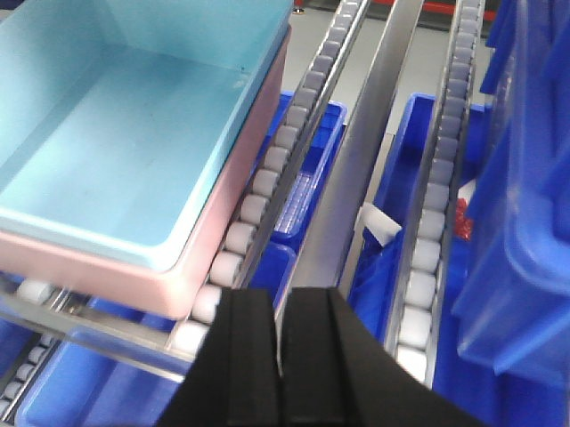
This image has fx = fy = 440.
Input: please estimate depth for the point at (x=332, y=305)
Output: 10.6 centimeters
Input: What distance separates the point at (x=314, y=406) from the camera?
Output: 7.6 centimeters
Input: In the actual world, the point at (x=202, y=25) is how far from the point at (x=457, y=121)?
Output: 30.7 centimeters
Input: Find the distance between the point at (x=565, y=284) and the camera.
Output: 19.1 centimeters
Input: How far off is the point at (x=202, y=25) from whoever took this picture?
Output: 48.1 centimeters
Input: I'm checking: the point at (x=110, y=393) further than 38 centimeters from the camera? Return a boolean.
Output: true
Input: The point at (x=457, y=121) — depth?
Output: 51.1 centimeters
